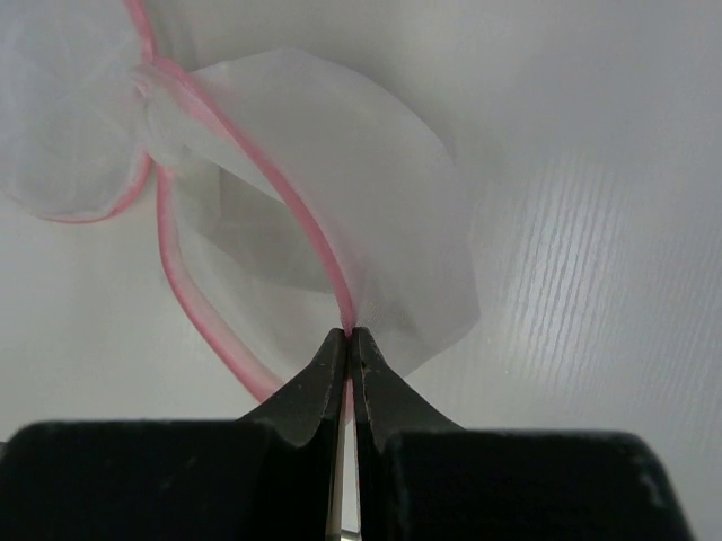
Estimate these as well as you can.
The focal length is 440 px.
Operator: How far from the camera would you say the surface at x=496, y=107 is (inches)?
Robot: Close to 8.8 inches.
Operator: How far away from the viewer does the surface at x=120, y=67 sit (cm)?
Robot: Roughly 26.0 centimeters from the viewpoint.
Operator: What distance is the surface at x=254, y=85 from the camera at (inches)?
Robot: 9.8 inches or so.
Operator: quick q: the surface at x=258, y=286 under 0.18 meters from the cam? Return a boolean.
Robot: false
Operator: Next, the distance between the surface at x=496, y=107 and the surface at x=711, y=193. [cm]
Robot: Just about 11.2 centimeters.
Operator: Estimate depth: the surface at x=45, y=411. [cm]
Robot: 32.6 centimeters, roughly.
